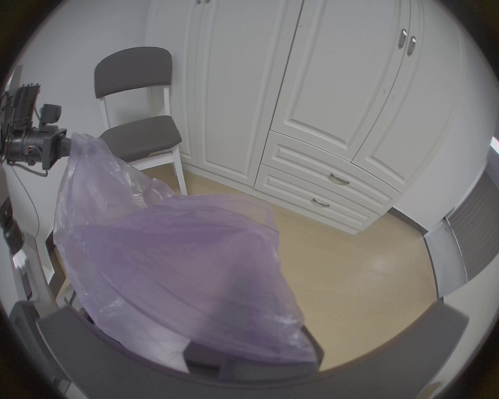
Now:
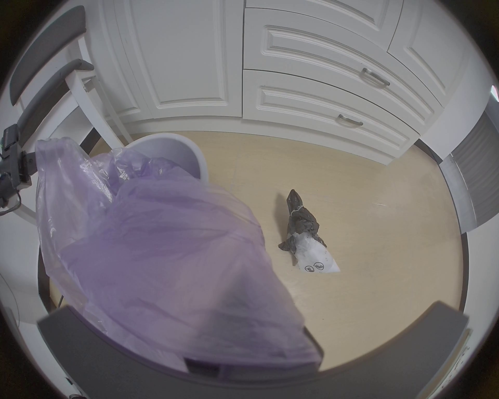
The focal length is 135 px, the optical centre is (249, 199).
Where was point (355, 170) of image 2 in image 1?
[322, 235]
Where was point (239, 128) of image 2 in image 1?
[250, 192]
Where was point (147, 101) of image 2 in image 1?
[198, 156]
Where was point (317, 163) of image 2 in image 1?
[293, 226]
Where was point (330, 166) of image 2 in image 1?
[303, 229]
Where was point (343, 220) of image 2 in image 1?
[300, 265]
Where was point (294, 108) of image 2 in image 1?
[285, 190]
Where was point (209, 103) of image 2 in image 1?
[236, 173]
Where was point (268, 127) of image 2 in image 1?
[268, 196]
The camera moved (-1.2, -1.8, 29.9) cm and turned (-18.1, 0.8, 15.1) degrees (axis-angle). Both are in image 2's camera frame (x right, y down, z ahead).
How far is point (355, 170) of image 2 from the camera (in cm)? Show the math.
In image 1: (322, 235)
Lens distortion: too large to triangulate
Depth ≈ 49.6 cm
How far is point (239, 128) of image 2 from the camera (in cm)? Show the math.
In image 1: (250, 192)
Lens distortion: too large to triangulate
Depth ≈ 51.9 cm
